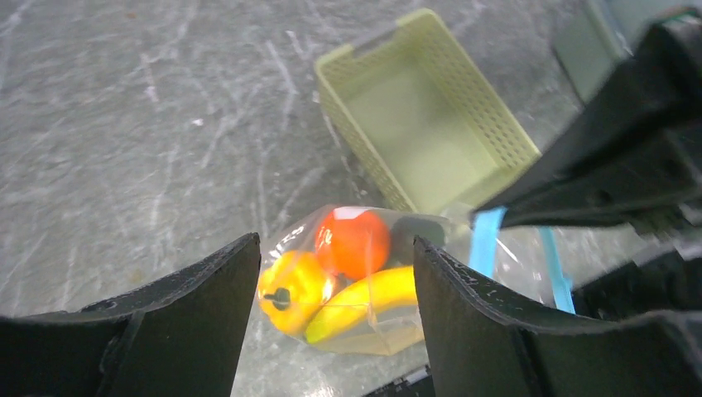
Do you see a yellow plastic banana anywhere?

yes

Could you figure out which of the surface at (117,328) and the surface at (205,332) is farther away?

surface at (205,332)

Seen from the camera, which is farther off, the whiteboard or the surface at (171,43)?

not visible

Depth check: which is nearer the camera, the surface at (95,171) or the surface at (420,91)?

surface at (95,171)

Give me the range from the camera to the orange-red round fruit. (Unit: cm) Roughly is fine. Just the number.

32

